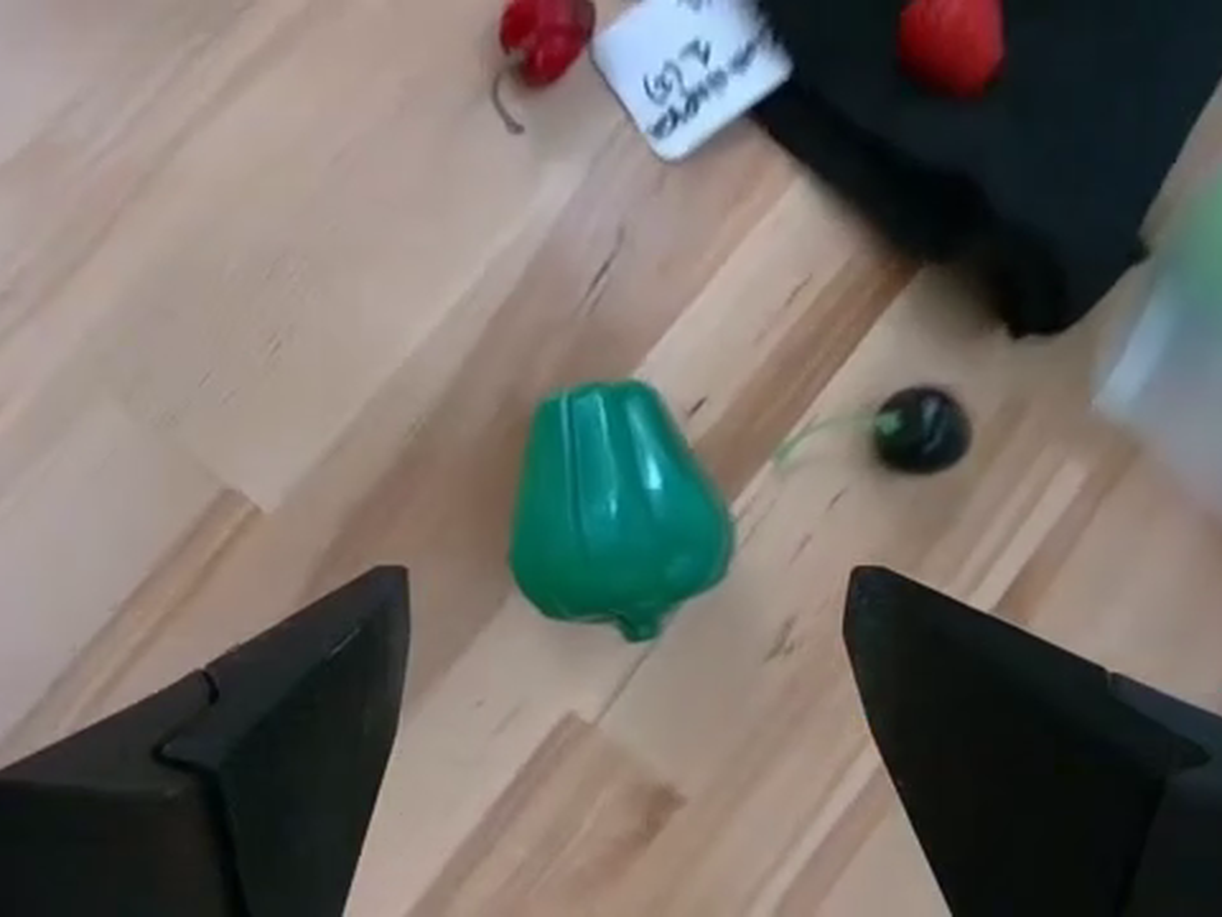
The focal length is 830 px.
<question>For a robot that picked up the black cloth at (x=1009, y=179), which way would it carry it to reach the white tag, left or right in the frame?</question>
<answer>left</answer>
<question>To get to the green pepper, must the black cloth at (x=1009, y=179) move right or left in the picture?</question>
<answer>left</answer>
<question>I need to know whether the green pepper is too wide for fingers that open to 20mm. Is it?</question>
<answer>yes</answer>
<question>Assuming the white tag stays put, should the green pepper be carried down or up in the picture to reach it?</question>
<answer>up</answer>
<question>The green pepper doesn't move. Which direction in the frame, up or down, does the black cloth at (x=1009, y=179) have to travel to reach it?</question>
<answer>down</answer>
